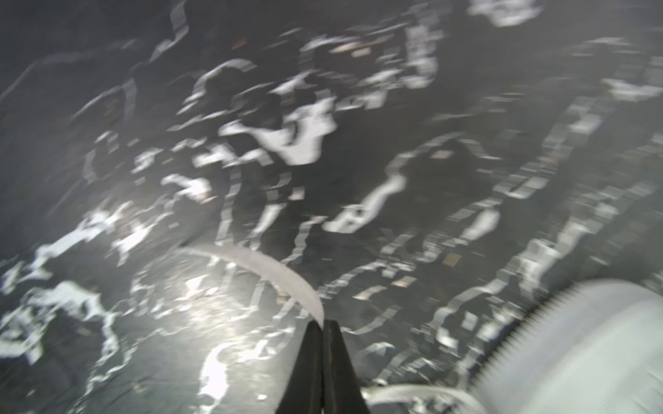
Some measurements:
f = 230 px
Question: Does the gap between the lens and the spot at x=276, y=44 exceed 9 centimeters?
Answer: Yes.

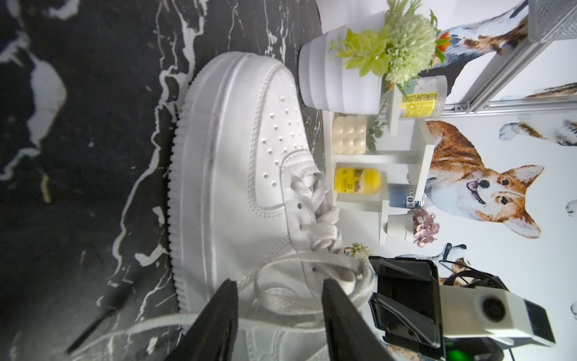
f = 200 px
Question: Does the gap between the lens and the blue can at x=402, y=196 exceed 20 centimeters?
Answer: Yes.

